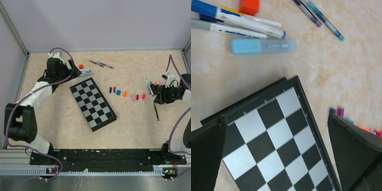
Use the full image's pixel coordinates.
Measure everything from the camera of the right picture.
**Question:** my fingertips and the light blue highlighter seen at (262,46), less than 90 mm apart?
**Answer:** no

